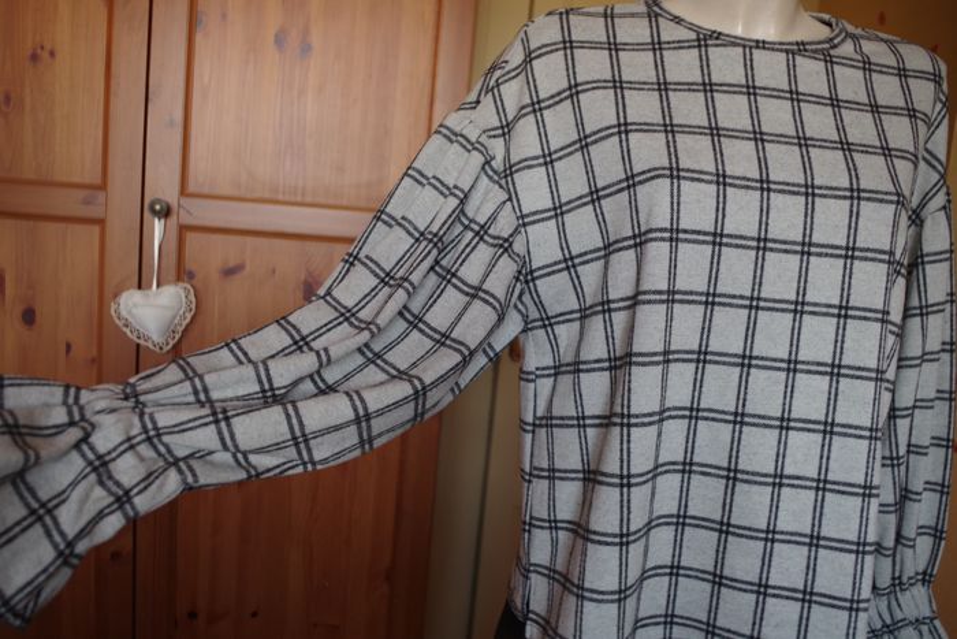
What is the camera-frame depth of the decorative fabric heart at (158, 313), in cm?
115.0
